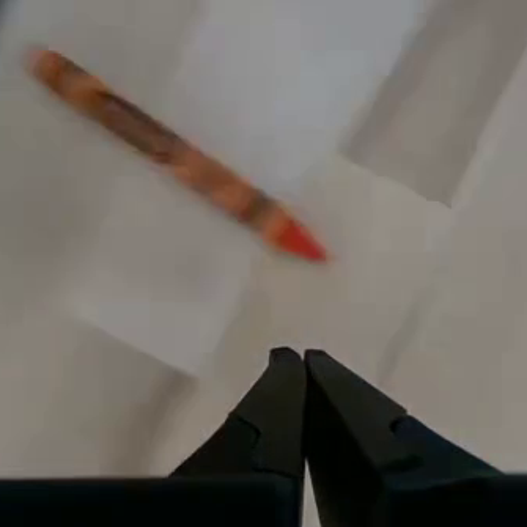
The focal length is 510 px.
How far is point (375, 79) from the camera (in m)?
0.131
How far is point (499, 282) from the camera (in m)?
0.129
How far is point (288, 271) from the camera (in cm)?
13.3
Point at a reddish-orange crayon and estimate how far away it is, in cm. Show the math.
Location: (206, 175)
Edge pixels: (33, 57), (326, 259)
Size in the image = √((326 - 33)² + (259 - 57)²) = 356 px
True size ≈ 9.6 cm
Depth = focal length × true size / size in the image = 510 × 9.6 / 356 = 13.8 cm
